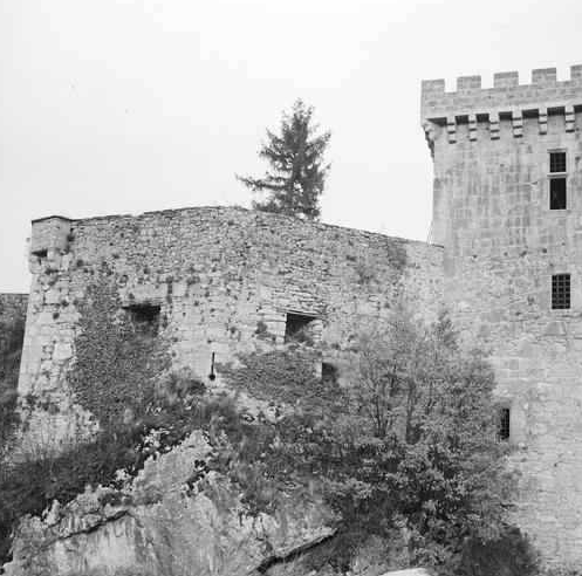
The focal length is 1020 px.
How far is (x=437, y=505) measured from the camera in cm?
1749

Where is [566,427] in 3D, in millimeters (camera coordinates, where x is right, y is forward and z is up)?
(5388, 19878, -2739)

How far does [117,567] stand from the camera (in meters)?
16.0

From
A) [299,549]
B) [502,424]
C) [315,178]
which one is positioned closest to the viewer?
[299,549]

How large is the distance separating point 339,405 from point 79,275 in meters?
5.64

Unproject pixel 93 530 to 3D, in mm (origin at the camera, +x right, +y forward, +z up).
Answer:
(-3174, 16400, -3897)

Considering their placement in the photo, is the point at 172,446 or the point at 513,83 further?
the point at 513,83

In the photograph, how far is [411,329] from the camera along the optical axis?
61.9ft

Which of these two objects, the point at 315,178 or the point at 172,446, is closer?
the point at 172,446

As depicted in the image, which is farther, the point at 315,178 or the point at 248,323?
the point at 315,178

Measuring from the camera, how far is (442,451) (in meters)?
17.3

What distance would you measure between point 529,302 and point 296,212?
1028 cm

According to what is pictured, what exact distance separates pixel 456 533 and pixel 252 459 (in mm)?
3811

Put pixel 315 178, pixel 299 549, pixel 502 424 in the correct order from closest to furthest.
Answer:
pixel 299 549 → pixel 502 424 → pixel 315 178

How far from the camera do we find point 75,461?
17460 millimetres

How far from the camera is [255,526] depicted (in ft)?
54.4

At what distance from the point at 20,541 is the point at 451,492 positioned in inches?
280

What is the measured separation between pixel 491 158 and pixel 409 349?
5.49 meters

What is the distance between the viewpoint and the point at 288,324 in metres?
19.7

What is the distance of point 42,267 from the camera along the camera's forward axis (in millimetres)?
20050

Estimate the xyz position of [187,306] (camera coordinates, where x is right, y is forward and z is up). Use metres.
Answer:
(-1.90, 18.88, -0.34)

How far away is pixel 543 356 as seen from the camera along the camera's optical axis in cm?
2030

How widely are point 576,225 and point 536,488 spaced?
17.6ft
